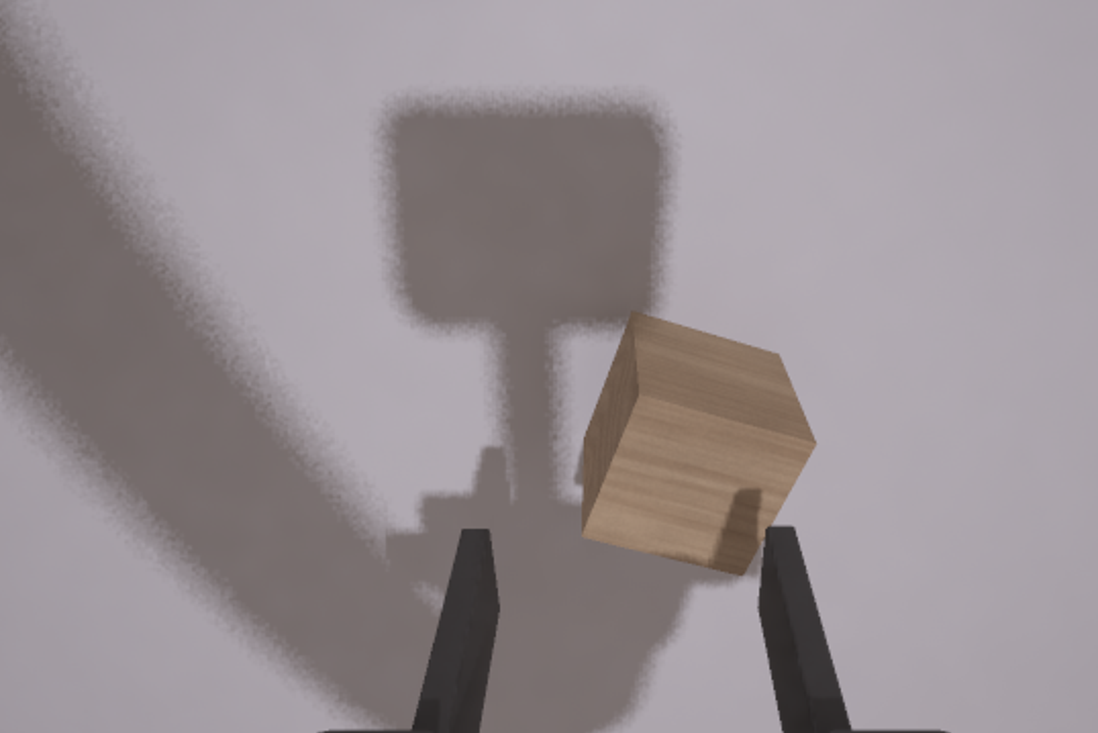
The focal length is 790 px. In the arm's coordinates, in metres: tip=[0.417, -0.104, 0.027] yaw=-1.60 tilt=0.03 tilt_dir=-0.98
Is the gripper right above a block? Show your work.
Block: at (690, 446)
Spot straight below the gripper: (624, 499)
Gap right in the image ≈ 0.013 m
Gap up in the image ≈ 0.012 m
Image right, in the arm's axes = (cos(yaw), sin(yaw)) = (cos(-1.60), sin(-1.60)) = (-0.029, -1.000)
Image up, in the arm's axes = (-sin(yaw), cos(yaw)) = (1.000, -0.029)
Move = gap right * image right + gap up * image up = 0.013 * (-0.029, -1.000) + 0.012 * (1.000, -0.029) = (0.012, -0.013) m
New position = tip + move = (0.417, -0.104) + (0.012, -0.013) = (0.429, -0.117) m
Distance to move = sqrt(0.012^2 + (-0.013)^2) = 0.018 m
Lined up (within 0.02 m)? 0.018 < 0.02, so yes
